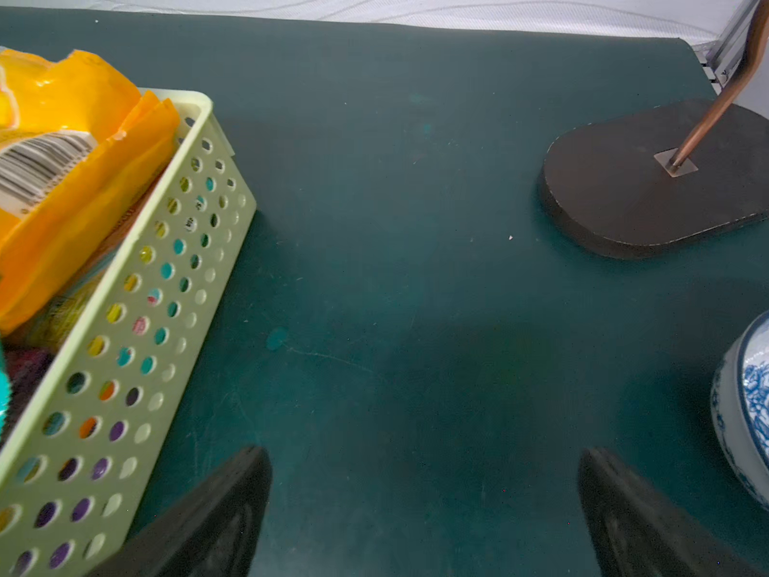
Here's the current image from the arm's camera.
How far must the arm move sideways so the gripper is aligned with the basket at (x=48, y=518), in cm? Leave out the unit. Count left as positive.
14.7
Tell me whether the yellow bag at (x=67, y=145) is above or below the gripper axis in the wrist view, and how far. Report lengths in cm. Leave out the unit. Count down as positive.
-7.4
Which way, and how far, should the hand shift sideways to be centered on the yellow bag, in cm? Leave out the unit. Positive means left.
16.4
Up or down in the image to point at the basket?
down
